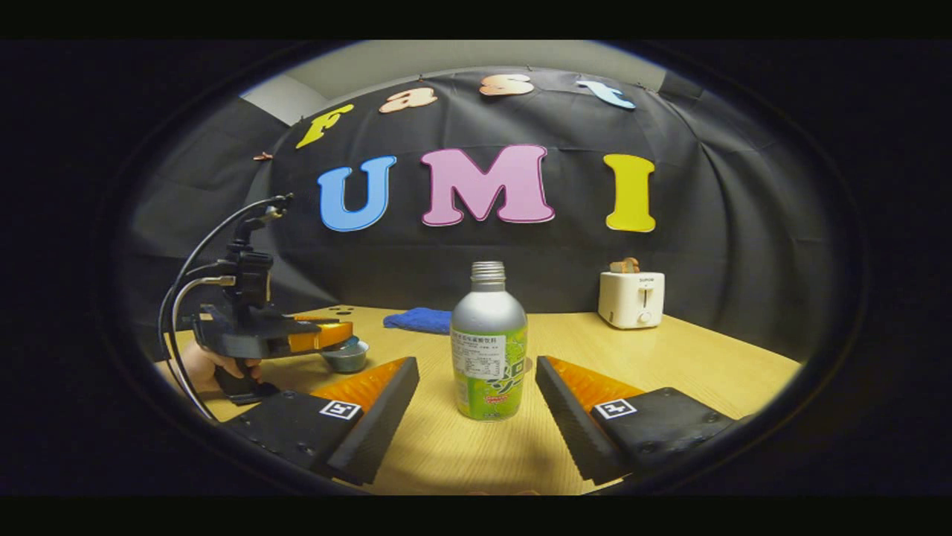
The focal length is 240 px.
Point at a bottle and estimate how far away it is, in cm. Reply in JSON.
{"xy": [487, 321], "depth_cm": 18.3}
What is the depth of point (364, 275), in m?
0.755
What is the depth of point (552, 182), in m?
0.639
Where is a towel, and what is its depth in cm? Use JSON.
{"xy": [421, 318], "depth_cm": 61.3}
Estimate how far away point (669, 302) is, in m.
0.645
